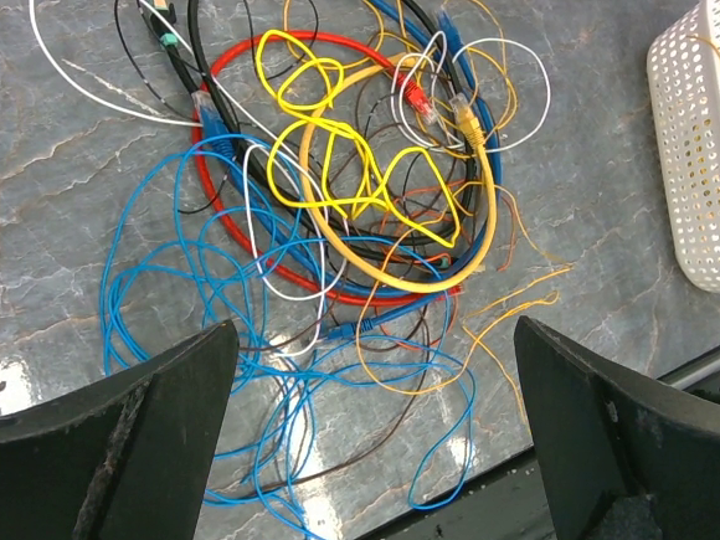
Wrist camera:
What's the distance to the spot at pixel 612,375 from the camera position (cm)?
9.5 cm, roughly.
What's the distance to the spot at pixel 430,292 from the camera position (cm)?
32.9 cm, roughly.
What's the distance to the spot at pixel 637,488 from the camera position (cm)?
7.8 cm, roughly.
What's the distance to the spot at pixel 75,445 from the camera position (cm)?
7.2 cm, roughly.
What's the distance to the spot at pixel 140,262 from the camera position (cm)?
29.0 cm, roughly.
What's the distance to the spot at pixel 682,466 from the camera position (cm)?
6.6 cm, roughly.
